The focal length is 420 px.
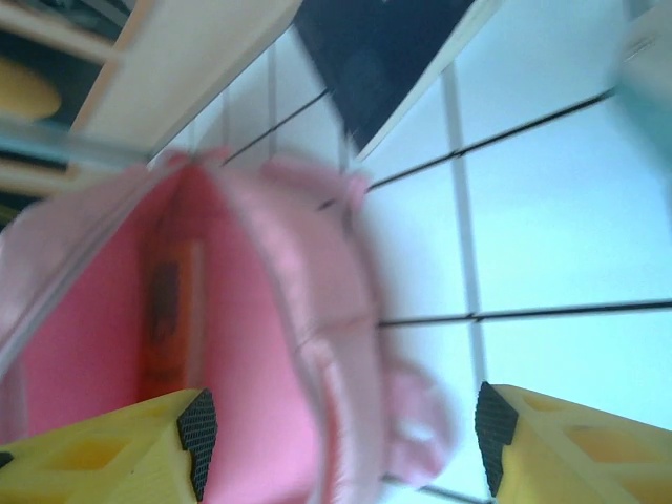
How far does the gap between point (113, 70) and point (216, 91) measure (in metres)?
0.141

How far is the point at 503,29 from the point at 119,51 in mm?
462

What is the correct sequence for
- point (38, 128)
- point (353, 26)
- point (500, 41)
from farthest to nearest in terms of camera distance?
point (38, 128) > point (353, 26) > point (500, 41)

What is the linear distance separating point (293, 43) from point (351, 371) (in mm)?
328

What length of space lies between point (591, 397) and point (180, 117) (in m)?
0.622

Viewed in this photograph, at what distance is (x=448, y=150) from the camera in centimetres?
26.0

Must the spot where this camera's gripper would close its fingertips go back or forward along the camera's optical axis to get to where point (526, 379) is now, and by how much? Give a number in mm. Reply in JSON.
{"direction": "forward", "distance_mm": 119}

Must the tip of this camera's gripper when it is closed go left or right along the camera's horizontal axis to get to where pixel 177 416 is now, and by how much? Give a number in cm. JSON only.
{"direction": "left", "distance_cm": 3.1}

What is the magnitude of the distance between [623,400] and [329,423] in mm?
138

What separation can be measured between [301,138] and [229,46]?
0.201 m

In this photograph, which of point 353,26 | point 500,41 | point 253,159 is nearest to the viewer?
point 500,41

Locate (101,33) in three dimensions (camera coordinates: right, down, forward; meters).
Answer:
(-0.270, -0.257, 0.473)

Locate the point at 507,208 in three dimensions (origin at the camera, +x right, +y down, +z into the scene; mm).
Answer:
(95, -26, 228)

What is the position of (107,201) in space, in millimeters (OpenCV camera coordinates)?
(-140, -34, 254)

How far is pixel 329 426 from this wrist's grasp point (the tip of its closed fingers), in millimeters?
138

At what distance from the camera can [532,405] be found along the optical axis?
7.8 cm

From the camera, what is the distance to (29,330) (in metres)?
0.200

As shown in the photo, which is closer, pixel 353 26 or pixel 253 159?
pixel 353 26

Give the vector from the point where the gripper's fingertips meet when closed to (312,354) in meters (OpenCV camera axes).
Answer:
(-0.014, 0.017, 0.126)

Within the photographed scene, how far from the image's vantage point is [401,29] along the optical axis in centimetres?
29.0

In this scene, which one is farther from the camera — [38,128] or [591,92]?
[38,128]

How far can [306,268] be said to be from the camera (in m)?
0.235

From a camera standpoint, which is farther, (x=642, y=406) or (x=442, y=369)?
(x=442, y=369)

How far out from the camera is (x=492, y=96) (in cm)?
24.1

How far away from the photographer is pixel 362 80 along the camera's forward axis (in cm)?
31.5

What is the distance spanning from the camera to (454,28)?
0.259 meters

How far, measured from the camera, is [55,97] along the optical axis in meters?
0.596
